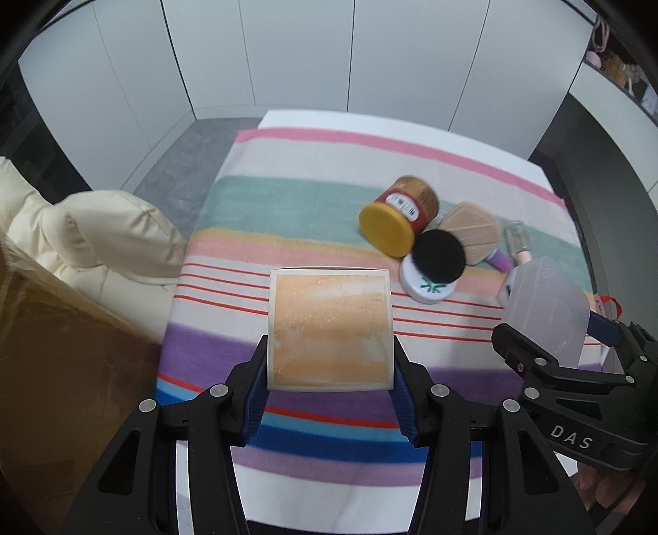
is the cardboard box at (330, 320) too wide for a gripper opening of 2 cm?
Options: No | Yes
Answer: Yes
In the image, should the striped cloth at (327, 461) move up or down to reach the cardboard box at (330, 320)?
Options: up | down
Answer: up
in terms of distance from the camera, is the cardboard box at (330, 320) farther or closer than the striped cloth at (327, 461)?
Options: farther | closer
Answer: closer
